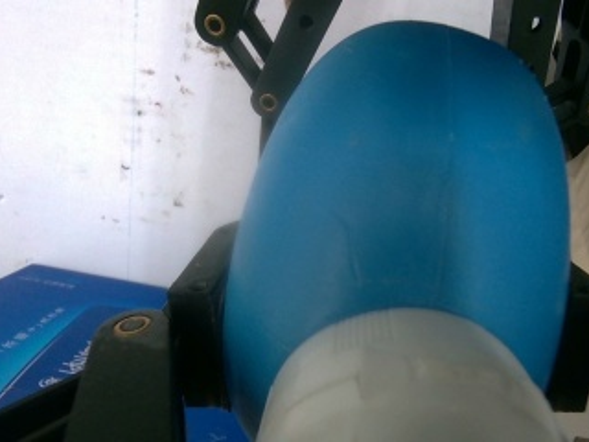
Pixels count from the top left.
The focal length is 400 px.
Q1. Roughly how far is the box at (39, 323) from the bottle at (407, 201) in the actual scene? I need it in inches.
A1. Approx. 12.8 inches.

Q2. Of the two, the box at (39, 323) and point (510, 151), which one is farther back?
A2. The box at (39, 323).

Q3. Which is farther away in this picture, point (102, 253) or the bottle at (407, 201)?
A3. Point (102, 253).

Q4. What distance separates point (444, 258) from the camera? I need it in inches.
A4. Approx. 2.5 inches.

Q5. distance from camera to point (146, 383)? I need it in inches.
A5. Approx. 2.4 inches.

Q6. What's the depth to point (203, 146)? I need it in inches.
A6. Approx. 13.0 inches.

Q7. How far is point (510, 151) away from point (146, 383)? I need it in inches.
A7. Approx. 2.7 inches.

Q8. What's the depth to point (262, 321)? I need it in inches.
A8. Approx. 2.8 inches.

